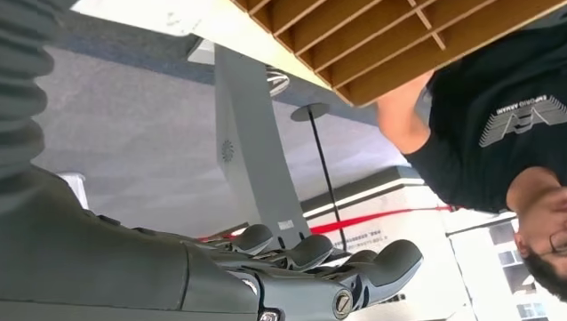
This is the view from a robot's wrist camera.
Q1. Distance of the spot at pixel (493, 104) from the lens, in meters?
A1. 0.818m

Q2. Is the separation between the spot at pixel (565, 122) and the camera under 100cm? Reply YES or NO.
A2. YES

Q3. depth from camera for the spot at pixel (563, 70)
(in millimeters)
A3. 785mm

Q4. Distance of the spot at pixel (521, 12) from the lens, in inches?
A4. 10.8in

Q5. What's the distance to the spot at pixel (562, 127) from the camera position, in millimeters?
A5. 776mm

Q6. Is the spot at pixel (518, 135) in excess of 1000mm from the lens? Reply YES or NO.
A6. NO

